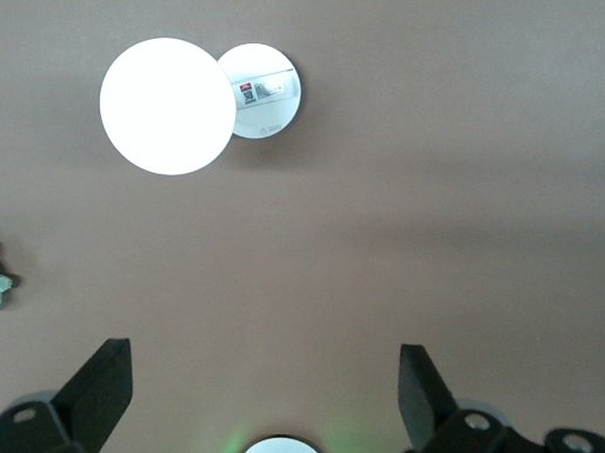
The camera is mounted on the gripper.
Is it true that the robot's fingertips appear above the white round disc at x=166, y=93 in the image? No.
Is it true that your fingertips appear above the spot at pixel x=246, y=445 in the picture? Yes.
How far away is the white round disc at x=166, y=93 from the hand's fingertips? The distance separating the white round disc at x=166, y=93 from the fingertips is 29.3 cm.
